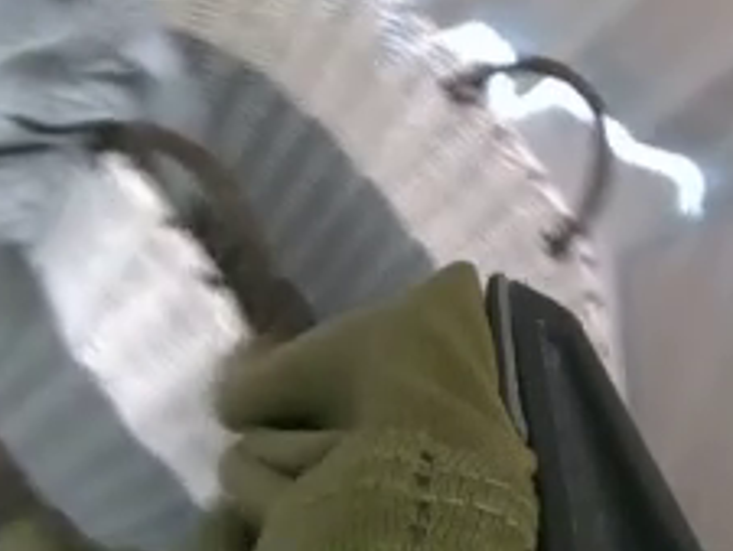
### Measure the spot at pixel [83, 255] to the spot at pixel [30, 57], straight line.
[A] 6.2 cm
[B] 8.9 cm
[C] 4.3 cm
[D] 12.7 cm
D

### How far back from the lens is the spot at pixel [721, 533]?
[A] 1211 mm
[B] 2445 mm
A

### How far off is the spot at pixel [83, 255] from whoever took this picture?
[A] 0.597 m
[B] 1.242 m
A

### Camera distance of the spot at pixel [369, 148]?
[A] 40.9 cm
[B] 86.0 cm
B

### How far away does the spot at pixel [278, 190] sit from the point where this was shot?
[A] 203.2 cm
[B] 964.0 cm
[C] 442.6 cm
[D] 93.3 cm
D

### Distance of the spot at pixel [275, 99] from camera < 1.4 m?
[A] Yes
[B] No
A

